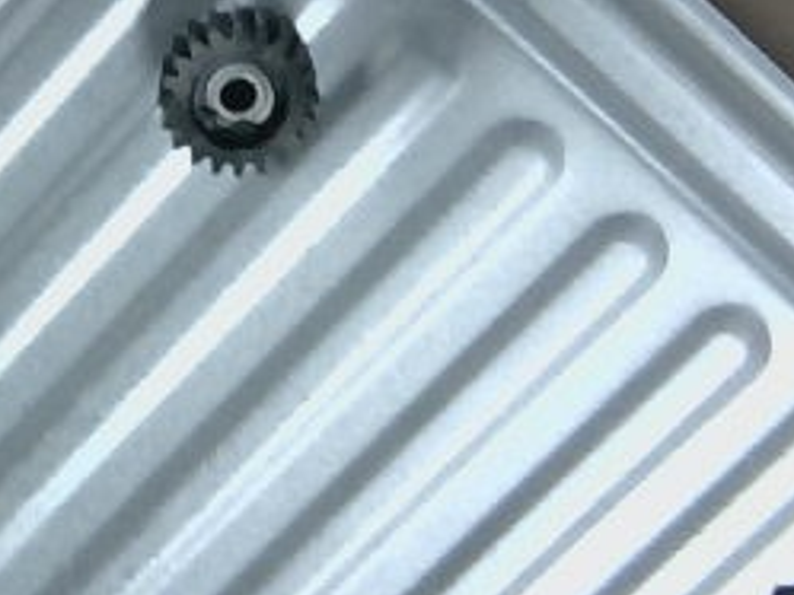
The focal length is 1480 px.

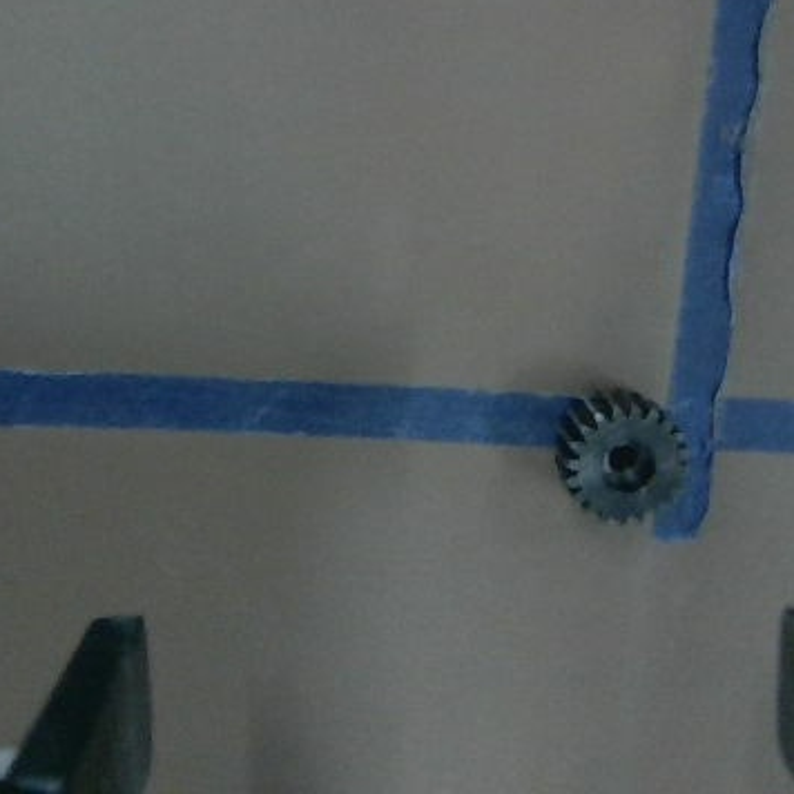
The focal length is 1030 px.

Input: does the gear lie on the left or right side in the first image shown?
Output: Left.
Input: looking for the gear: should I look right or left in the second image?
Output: Right.
